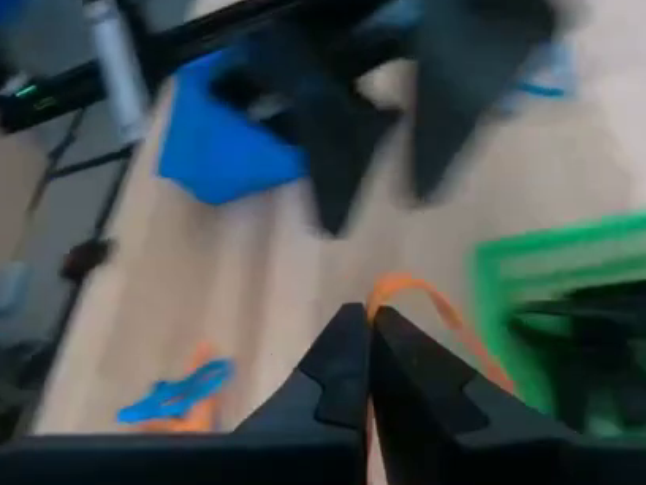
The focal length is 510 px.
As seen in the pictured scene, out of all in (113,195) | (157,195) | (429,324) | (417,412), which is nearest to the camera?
(417,412)

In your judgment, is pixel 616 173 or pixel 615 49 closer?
pixel 616 173

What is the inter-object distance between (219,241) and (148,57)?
1.034ft

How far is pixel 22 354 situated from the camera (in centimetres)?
39.2

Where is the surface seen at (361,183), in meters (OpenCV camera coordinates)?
(0.013, -0.020, 0.174)

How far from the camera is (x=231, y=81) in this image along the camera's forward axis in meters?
0.223

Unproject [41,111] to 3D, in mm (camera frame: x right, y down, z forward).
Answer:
(-376, -175, 683)

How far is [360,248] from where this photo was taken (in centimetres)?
34.6

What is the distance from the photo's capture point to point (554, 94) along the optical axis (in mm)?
353

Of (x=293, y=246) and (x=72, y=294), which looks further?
(x=72, y=294)

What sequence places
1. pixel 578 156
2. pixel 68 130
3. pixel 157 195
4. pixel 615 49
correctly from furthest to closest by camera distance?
pixel 68 130, pixel 157 195, pixel 615 49, pixel 578 156

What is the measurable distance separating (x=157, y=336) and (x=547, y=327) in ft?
0.860

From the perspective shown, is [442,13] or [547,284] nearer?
[442,13]

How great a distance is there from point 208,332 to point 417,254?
15.3 cm

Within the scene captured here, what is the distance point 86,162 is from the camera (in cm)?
231.0

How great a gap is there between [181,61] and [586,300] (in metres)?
0.529

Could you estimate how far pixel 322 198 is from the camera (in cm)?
15.8

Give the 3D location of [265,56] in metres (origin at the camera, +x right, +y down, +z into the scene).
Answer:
(-0.021, -0.068, 0.186)

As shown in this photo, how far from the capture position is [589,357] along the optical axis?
0.748ft

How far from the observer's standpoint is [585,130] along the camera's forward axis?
32.7 centimetres

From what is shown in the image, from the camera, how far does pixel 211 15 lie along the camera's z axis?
0.620 metres

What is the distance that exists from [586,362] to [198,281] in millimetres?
268

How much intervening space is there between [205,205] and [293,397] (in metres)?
0.391
